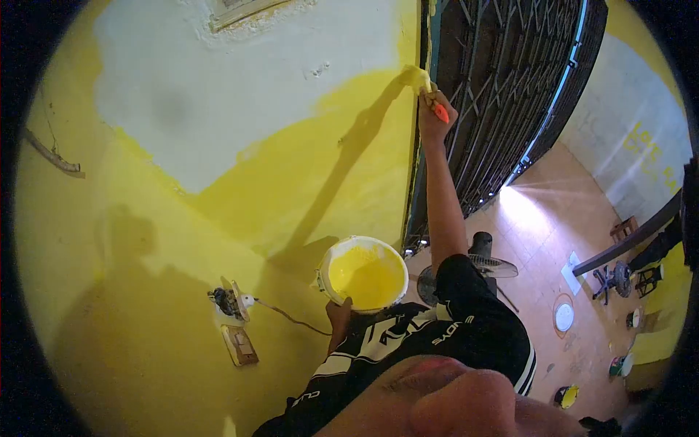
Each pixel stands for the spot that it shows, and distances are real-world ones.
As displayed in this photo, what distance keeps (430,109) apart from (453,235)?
0.843ft

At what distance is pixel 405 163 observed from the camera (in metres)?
0.737

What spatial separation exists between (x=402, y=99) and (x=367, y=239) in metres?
0.499

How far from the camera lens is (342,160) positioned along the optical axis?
1.914ft

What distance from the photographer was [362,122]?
50.9cm

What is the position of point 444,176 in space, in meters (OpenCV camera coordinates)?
(0.173, -0.075, 0.417)

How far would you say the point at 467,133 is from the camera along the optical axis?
84.0 centimetres

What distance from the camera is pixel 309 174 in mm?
562

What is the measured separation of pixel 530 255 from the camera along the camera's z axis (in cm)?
168.9

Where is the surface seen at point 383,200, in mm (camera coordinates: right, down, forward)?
(99, -54, 868)

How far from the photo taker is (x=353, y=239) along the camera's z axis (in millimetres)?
794

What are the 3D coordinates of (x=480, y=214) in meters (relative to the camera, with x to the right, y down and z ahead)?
(1.273, -0.007, 2.070)

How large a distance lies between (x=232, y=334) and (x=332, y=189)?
1.579 ft

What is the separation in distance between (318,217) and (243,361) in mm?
515

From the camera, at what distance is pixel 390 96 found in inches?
18.84

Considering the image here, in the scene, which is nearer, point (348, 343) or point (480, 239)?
point (348, 343)

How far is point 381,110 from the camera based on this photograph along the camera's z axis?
1.647 ft

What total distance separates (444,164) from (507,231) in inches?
78.70

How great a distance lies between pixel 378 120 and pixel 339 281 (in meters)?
0.612
